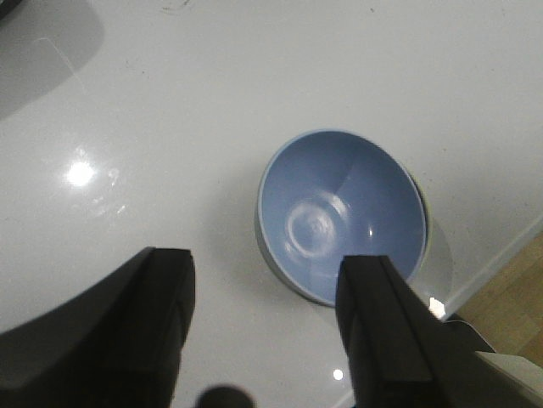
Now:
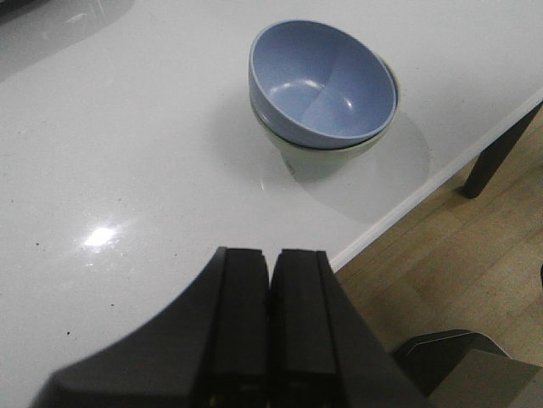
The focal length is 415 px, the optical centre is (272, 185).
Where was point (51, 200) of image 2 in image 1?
hidden
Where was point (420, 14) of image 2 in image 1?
[449, 71]
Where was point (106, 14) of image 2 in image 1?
[71, 56]
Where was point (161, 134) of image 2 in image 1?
[151, 239]
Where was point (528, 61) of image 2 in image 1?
out of view
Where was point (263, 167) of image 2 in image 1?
[269, 284]
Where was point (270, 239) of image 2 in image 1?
[278, 379]
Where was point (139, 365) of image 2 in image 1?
on the gripper
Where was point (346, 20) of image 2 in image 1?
[363, 77]
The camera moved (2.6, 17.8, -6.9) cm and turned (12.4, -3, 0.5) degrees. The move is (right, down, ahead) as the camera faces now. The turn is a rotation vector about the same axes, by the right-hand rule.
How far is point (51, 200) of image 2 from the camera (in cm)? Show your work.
Same point in image 1: hidden, so can't triangulate
Depth by eye ≈ 38.9 cm
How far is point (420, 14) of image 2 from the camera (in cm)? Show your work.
Same point in image 1: (449, 71)
Lens distortion: small
Corrected for the turn = (449, 71) rotated by (-12.4, 3, -0.5) degrees = (468, 160)
Parallax in y = 160 − 14 = 146 px
Pixels from centre = 160 − 185 = -25 px
Depth = (focal length × move down − pixels from centre × move ahead) / parallax = (415 × 17.8 − (-25) × (-6.9)) / 146 = (7387 − 172.5) / 146 = 7214.5 / 146 = 49.4 cm
